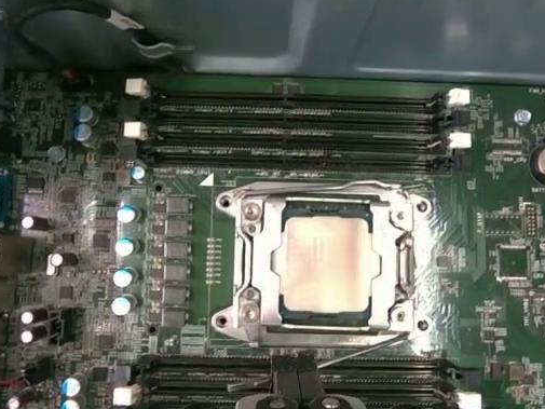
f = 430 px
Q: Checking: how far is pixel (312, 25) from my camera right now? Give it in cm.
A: about 16.8 centimetres
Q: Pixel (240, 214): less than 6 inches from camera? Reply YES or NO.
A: NO
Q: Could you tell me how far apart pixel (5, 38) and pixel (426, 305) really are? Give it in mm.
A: about 214 millimetres
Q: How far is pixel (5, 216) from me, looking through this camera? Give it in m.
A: about 0.196 metres
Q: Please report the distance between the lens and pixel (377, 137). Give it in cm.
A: about 20.8 centimetres
